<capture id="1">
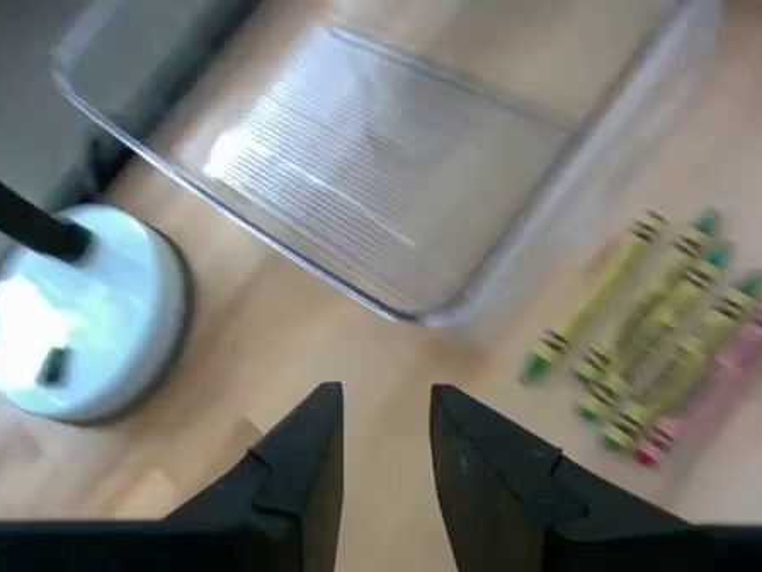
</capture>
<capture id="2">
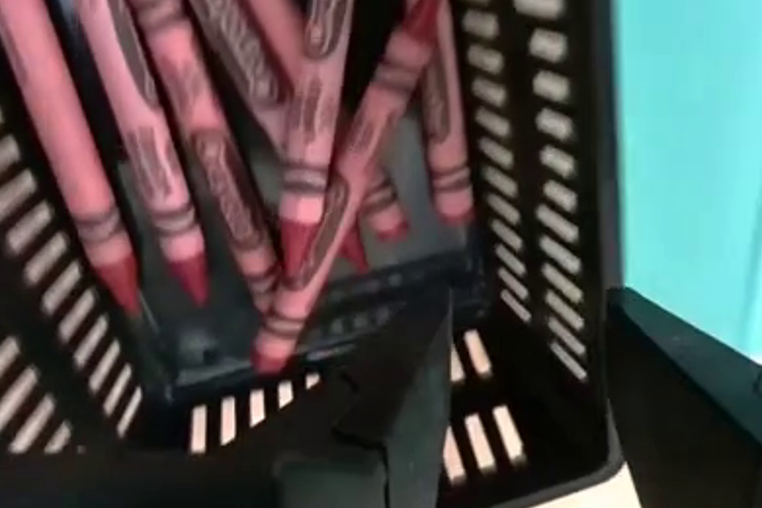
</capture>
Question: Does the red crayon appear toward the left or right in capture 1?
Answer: right

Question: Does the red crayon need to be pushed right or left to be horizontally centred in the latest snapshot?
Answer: right

